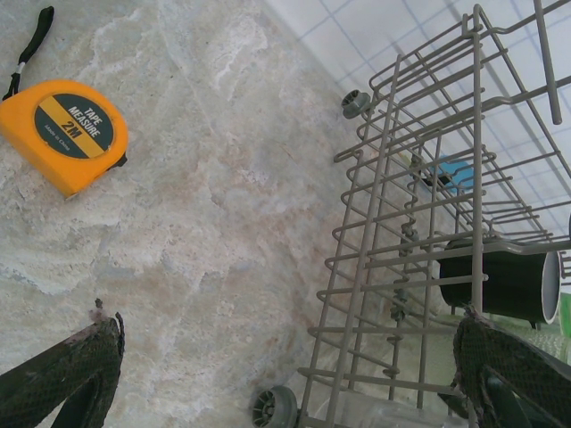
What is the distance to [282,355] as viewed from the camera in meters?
0.28

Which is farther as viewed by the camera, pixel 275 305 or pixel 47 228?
pixel 275 305

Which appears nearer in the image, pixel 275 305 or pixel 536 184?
pixel 275 305

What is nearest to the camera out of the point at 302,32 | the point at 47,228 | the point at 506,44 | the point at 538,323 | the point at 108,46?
the point at 47,228

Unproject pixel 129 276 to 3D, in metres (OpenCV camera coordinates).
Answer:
(-0.098, 0.039, 0.222)

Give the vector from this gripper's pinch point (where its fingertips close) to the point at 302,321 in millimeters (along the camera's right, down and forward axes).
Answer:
(15, 60, 211)

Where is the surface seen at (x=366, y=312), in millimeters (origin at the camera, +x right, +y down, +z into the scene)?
(84, 100, 359)

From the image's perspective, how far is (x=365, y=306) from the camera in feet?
1.17

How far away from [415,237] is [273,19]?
297mm

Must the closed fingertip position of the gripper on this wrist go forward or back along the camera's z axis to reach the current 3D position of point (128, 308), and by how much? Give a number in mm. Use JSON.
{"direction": "forward", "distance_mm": 121}

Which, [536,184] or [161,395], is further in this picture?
[536,184]

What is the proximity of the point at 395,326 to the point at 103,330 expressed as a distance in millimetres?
357

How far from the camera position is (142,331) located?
218 millimetres

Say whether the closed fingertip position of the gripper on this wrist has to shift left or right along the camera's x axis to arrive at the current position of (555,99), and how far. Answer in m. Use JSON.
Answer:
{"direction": "right", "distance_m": 0.169}

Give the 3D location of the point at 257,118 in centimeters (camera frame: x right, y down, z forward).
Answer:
(-2.6, -9.3, 33.2)

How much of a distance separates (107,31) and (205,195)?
0.453ft

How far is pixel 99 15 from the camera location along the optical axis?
0.826ft

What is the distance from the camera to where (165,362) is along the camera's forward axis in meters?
0.22

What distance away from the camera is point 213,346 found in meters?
0.25

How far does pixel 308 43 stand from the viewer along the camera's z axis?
439 millimetres

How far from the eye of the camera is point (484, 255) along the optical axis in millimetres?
368

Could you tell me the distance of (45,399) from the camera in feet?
0.22

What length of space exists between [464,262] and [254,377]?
0.26 meters

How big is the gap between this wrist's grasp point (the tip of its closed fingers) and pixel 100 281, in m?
0.16

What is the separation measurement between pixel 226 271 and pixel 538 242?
58.8 centimetres

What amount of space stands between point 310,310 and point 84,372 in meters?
0.25

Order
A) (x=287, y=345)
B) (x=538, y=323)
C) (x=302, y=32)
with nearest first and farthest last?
(x=287, y=345) < (x=538, y=323) < (x=302, y=32)
